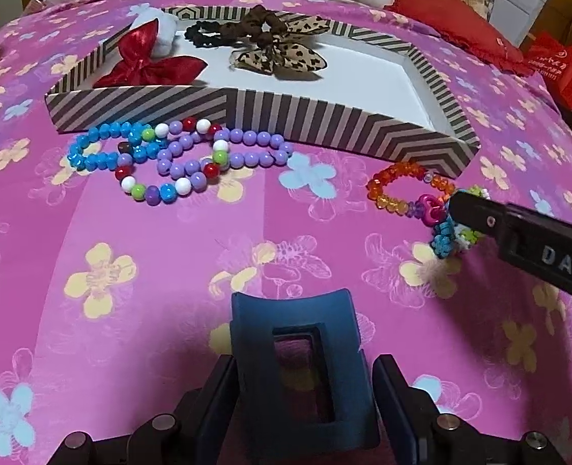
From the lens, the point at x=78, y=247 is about 0.144 m away.
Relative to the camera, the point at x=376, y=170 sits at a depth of 0.210 m.
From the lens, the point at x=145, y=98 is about 0.178 m away.
